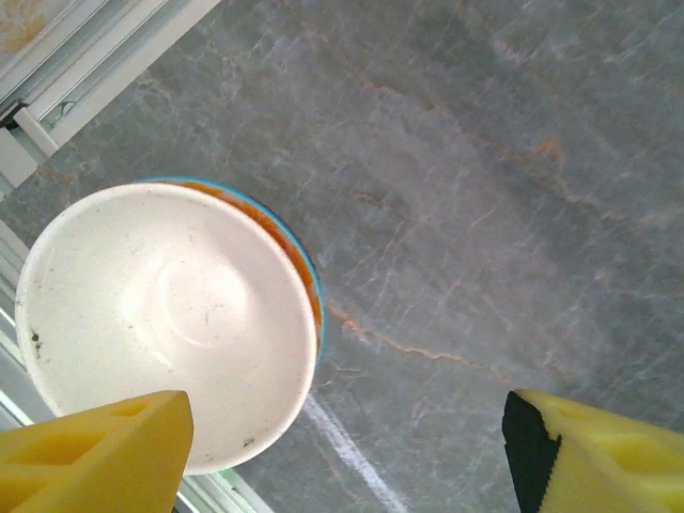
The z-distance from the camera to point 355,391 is 0.261 m.
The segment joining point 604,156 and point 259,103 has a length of 0.193 m.
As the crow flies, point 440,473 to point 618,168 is 0.214 m.
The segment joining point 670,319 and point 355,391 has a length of 0.194 m.
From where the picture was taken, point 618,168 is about 0.232 m away.
